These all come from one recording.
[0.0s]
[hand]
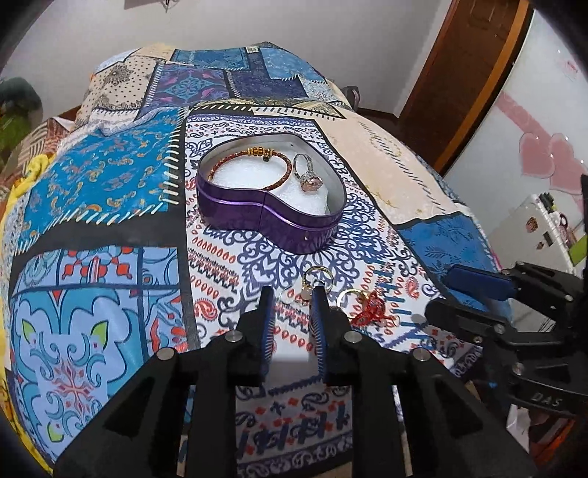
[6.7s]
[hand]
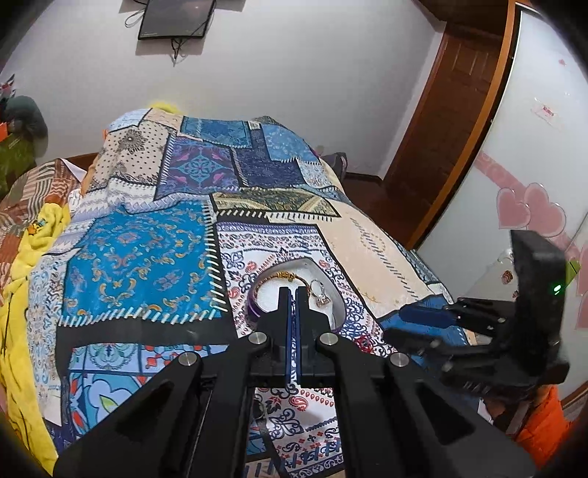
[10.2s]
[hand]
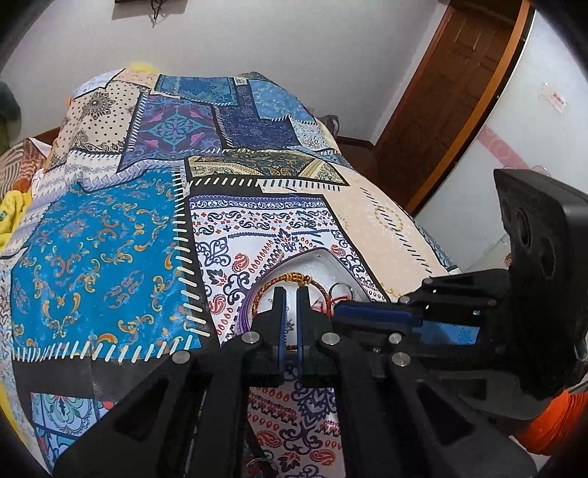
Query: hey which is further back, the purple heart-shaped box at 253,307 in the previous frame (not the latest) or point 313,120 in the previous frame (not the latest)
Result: Point 313,120 in the previous frame (not the latest)
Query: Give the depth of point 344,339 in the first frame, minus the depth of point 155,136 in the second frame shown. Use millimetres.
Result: -415mm
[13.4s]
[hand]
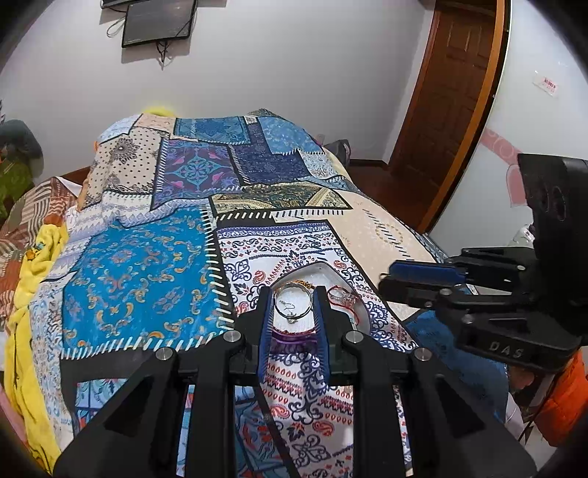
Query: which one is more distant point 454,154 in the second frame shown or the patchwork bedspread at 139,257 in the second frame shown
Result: Point 454,154 in the second frame shown
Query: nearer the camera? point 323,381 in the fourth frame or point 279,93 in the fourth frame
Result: Point 323,381 in the fourth frame
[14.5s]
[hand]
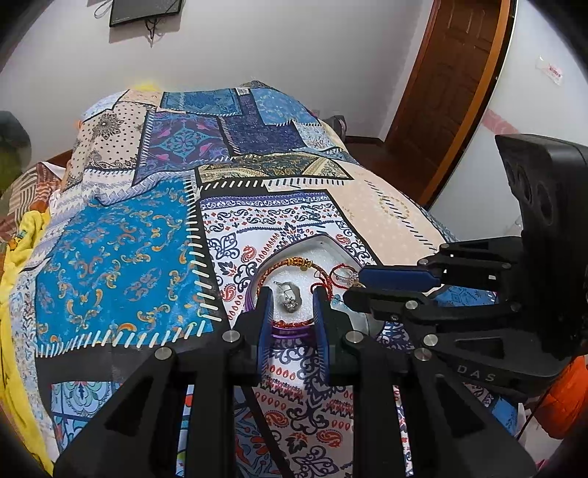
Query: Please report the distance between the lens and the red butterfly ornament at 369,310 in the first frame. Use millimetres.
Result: Roughly 128mm
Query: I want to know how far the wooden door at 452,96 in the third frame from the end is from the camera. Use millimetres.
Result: Roughly 1172mm
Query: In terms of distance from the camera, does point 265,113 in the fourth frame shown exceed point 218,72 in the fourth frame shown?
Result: No
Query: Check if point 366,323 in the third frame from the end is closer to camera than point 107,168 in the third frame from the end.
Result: Yes
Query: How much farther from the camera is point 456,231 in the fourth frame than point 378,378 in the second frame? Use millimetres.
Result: 961mm
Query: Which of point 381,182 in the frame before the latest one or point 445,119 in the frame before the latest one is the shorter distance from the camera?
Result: Point 445,119 in the frame before the latest one
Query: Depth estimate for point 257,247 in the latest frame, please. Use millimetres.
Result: Roughly 206mm
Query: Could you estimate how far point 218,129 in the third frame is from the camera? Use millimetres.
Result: Roughly 432mm
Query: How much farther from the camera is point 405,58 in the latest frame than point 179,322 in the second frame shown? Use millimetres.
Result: 1182mm
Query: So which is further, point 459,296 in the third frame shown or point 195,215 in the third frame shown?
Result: Point 195,215 in the third frame shown
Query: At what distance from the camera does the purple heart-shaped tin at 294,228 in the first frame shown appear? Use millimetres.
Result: Roughly 131mm
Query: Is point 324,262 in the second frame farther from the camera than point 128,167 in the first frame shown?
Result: Yes
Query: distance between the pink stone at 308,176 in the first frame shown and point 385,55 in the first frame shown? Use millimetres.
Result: Roughly 1958mm
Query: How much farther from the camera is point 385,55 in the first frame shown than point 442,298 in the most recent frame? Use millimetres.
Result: 1077mm
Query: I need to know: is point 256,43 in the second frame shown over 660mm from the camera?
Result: Yes
